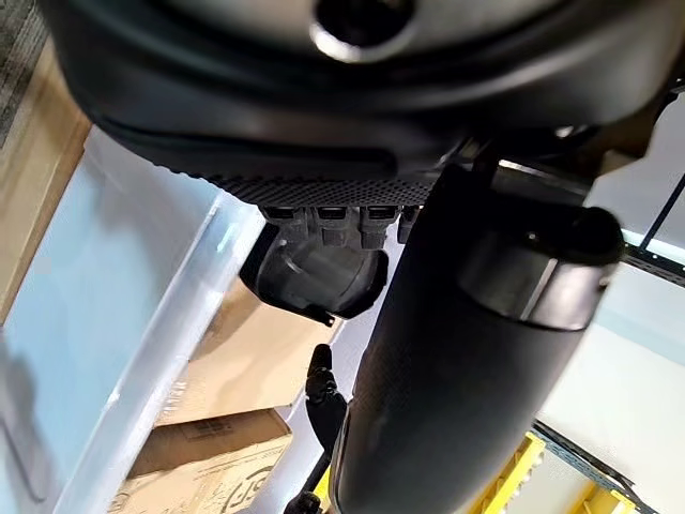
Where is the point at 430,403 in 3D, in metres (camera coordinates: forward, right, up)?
(0.064, 0.014, -0.026)

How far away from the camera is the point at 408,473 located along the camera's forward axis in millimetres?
75

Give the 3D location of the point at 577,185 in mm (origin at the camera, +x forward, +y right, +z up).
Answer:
(50, 34, 13)

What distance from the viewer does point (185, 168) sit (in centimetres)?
6.5

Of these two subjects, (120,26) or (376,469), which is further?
(376,469)

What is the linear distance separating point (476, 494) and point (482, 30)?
0.299ft

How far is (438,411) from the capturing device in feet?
0.21

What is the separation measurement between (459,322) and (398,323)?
0.51 inches

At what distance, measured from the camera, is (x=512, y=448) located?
0.222 feet

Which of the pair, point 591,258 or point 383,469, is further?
point 383,469

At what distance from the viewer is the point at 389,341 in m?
0.07

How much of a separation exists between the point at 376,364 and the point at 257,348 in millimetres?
476

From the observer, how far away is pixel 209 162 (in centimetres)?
6.0

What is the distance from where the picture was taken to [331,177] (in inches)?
2.48

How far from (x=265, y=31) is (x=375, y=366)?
0.06 meters

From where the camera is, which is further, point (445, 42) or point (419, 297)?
point (419, 297)

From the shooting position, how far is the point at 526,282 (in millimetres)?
50

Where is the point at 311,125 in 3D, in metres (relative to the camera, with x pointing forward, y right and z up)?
(0.050, -0.007, 0.022)

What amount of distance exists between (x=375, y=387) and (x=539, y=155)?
0.05 m

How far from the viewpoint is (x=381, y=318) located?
0.07m
